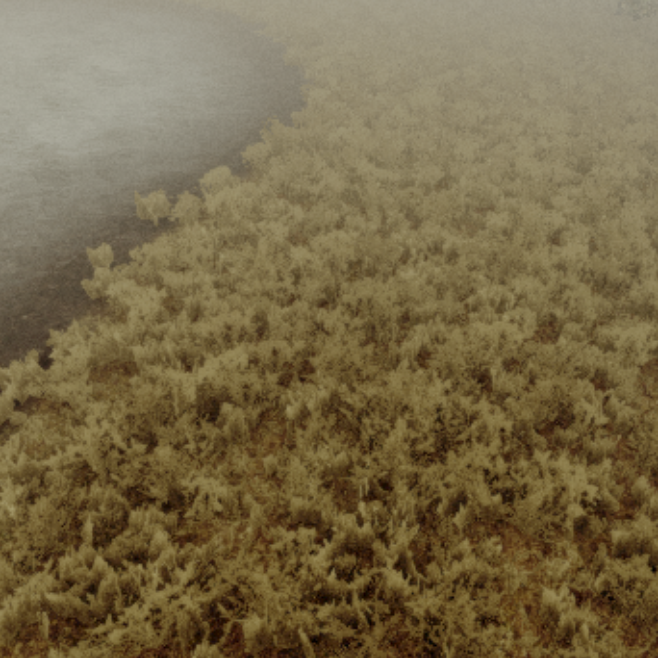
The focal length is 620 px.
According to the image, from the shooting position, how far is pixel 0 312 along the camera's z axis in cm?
770

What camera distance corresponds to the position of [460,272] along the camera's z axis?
788 centimetres

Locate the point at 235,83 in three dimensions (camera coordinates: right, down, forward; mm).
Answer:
(-2229, -6062, 14855)

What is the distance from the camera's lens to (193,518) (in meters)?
5.58

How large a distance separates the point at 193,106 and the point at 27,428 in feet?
30.1

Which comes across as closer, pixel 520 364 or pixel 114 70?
pixel 520 364

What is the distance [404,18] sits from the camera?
20169 millimetres

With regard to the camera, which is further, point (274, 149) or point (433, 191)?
point (274, 149)

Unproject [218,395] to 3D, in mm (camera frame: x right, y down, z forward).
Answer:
(-1039, 603, 6402)

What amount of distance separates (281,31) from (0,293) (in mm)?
13994

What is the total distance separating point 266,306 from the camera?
727 cm

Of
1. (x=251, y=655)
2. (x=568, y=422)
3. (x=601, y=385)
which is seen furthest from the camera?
(x=601, y=385)

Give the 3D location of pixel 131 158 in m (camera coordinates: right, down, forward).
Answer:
(-3.43, -3.09, 11.20)

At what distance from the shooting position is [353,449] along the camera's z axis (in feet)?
19.0

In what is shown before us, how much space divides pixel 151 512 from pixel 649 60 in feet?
67.6

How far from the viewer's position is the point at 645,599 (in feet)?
15.3

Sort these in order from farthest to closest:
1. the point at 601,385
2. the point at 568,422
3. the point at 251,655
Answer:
the point at 601,385, the point at 568,422, the point at 251,655

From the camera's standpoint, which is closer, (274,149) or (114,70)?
(274,149)

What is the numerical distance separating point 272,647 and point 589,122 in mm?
12318

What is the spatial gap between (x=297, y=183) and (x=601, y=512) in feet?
21.8

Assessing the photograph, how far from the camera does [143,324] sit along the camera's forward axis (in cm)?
705

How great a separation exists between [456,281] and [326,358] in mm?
2585

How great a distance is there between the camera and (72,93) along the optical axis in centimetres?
1379
